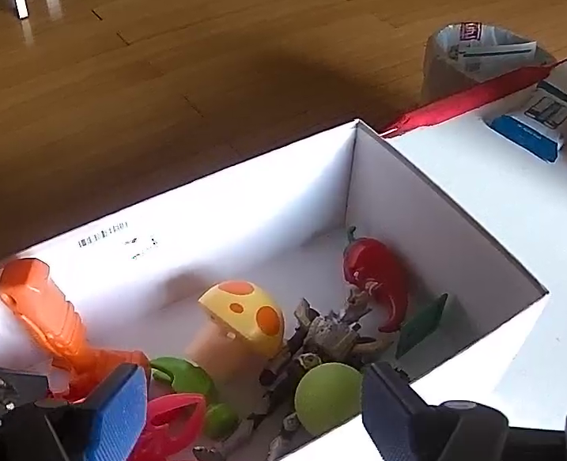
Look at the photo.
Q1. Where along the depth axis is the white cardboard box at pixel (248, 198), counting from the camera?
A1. 16.9 inches

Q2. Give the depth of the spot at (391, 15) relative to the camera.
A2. 58.5 inches

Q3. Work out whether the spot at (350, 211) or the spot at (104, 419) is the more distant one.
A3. the spot at (350, 211)

